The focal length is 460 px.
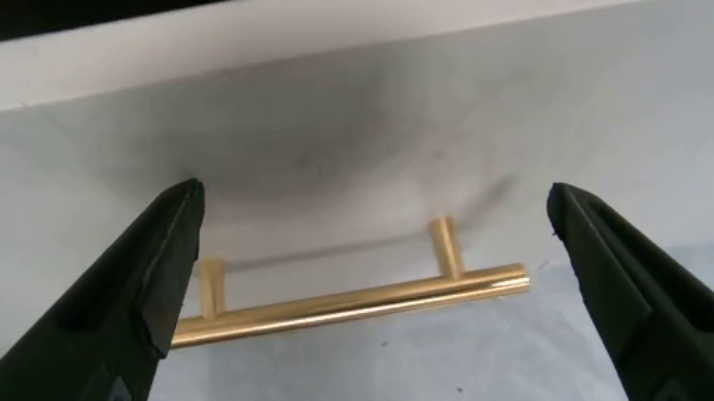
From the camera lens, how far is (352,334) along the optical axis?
0.64 meters

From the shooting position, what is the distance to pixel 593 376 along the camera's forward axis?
59.9 centimetres

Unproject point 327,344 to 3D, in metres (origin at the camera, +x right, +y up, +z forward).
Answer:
(-0.041, -0.201, 0.637)

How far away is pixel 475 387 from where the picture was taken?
0.60 m

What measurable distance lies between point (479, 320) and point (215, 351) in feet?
1.23

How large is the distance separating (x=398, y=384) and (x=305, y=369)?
0.13m

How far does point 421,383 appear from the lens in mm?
611

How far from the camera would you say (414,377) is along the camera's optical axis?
614 mm

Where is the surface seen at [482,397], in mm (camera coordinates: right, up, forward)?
(165, -258, 599)

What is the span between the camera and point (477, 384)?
1.983ft

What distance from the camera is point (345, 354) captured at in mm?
630

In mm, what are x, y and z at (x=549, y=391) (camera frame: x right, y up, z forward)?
(251, -250, 597)

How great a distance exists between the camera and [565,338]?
0.62 m

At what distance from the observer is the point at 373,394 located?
2.004 ft
